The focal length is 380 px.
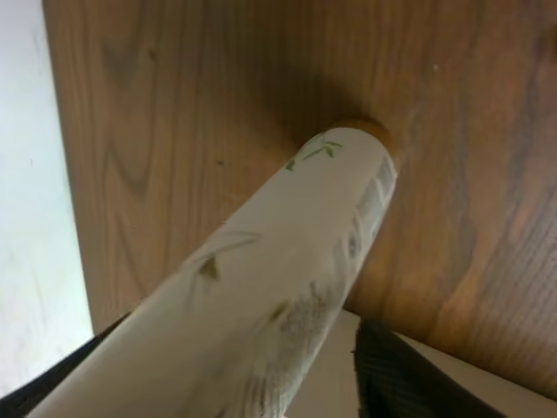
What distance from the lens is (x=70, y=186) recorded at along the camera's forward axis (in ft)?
1.165

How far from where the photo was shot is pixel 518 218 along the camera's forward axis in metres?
0.193

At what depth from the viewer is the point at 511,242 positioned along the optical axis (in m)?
0.200

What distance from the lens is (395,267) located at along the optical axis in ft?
0.767

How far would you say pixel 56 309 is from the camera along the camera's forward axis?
38.7 centimetres

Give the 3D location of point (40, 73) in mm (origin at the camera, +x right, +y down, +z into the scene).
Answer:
(-198, -112, 295)

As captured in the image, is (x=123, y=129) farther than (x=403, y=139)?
Yes

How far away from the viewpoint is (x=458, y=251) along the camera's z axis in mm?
213

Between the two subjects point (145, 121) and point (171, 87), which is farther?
point (145, 121)

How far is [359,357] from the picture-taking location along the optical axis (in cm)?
9.6

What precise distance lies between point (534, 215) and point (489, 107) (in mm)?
57

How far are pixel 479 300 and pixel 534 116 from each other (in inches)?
4.01

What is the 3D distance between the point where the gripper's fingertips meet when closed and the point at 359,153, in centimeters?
9.9

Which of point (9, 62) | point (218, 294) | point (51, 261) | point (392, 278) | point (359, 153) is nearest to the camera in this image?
point (218, 294)

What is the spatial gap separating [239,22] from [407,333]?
0.716 ft

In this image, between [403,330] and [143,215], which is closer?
[403,330]

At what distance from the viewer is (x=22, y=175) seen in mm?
307

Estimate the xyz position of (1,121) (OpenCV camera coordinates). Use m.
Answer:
(-0.218, -0.069, 0.278)

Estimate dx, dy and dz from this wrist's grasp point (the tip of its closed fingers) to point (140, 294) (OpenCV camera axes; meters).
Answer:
(-0.132, 0.052, 0.278)

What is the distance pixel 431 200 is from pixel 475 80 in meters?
0.062

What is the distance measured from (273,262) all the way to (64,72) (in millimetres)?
298

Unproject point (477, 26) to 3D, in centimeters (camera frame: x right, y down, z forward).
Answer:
(8.6, -8.0, 17.0)

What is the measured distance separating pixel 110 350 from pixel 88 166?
0.301 m

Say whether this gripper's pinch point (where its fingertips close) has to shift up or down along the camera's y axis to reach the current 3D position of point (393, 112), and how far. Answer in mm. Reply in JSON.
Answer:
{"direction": "up", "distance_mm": 84}

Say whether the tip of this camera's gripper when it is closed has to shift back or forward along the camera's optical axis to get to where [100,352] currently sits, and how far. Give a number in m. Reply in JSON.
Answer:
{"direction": "back", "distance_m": 0.029}

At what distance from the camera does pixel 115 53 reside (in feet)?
0.871

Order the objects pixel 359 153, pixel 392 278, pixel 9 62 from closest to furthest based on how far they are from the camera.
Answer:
1. pixel 359 153
2. pixel 392 278
3. pixel 9 62
